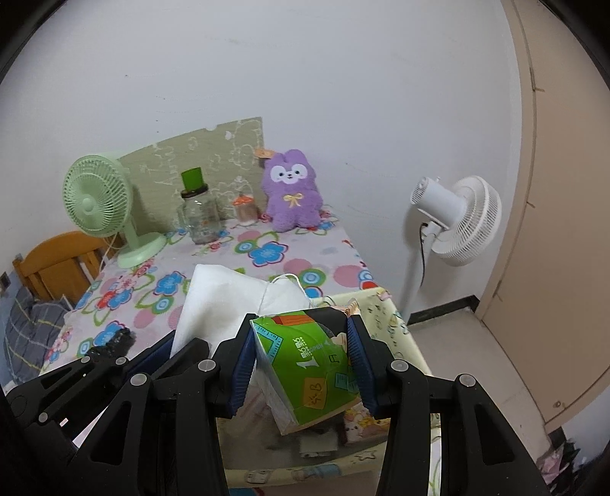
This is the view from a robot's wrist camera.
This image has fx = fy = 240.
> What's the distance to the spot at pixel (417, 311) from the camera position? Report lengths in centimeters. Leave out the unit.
109.3
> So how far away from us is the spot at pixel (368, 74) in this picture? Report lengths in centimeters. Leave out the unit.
49.2
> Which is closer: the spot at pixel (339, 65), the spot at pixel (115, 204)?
spot at pixel (115, 204)
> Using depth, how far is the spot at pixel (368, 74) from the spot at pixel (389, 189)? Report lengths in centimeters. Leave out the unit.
37.3
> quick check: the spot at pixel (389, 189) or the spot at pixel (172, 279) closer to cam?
spot at pixel (172, 279)
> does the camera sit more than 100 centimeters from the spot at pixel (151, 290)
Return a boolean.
false
